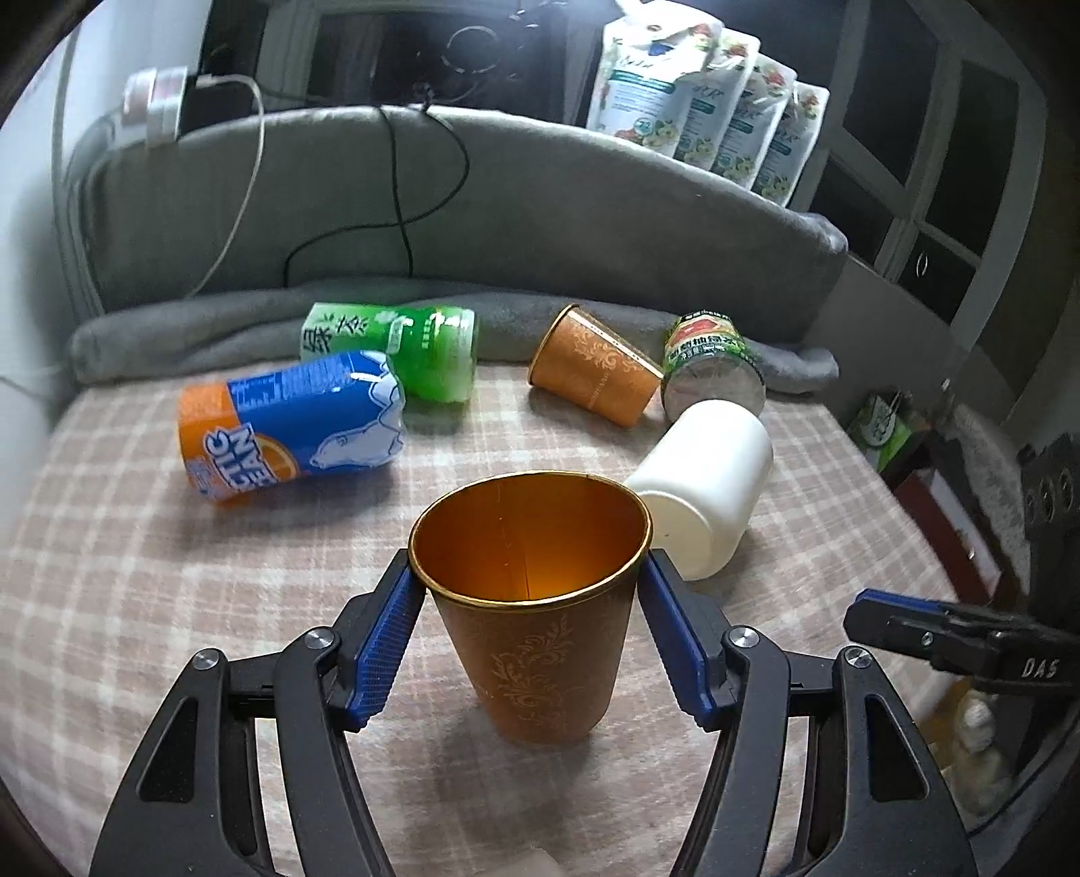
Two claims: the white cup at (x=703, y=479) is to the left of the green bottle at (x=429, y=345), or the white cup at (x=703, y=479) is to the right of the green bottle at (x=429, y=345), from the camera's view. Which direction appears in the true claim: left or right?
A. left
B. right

B.

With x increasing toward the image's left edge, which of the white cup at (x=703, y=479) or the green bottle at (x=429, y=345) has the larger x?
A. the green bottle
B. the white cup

A.

